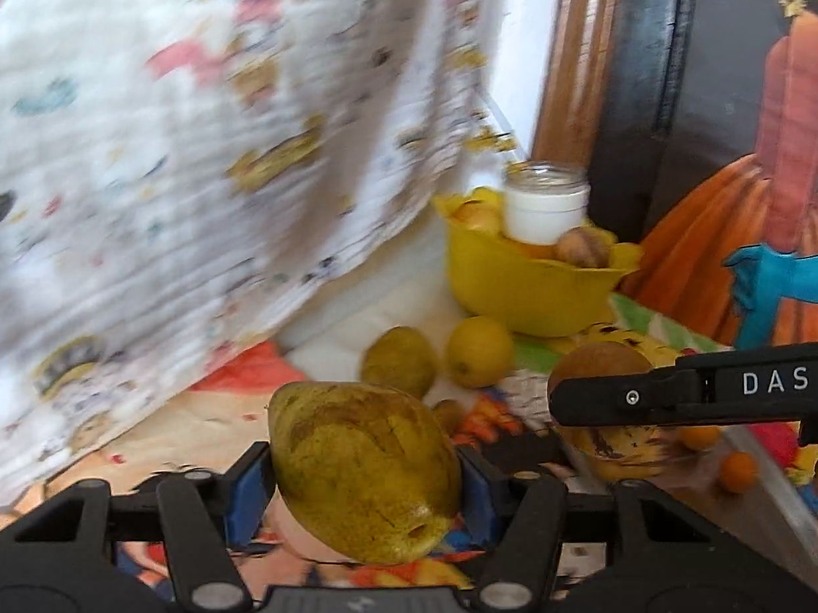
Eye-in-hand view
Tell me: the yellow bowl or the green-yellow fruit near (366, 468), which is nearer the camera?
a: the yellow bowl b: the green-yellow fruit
b: the green-yellow fruit
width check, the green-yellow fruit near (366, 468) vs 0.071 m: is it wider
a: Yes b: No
b: No
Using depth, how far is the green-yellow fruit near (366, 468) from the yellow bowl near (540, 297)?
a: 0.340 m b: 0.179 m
a: 0.340 m
